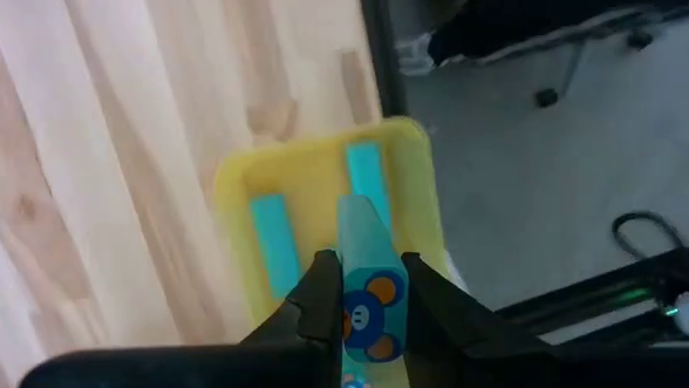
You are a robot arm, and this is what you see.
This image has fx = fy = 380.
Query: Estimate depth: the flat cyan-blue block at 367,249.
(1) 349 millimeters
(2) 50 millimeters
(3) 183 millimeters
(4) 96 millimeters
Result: (4) 96 millimeters
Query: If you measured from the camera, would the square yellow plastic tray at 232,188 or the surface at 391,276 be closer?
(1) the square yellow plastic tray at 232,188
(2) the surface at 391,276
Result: (2) the surface at 391,276
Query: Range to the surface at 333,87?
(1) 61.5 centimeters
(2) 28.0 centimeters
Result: (2) 28.0 centimeters
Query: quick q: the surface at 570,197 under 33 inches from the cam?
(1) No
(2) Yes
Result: (1) No
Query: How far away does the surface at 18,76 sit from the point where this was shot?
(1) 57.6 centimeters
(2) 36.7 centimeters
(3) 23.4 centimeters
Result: (3) 23.4 centimeters
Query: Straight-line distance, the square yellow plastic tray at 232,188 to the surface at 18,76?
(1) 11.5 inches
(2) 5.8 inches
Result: (2) 5.8 inches
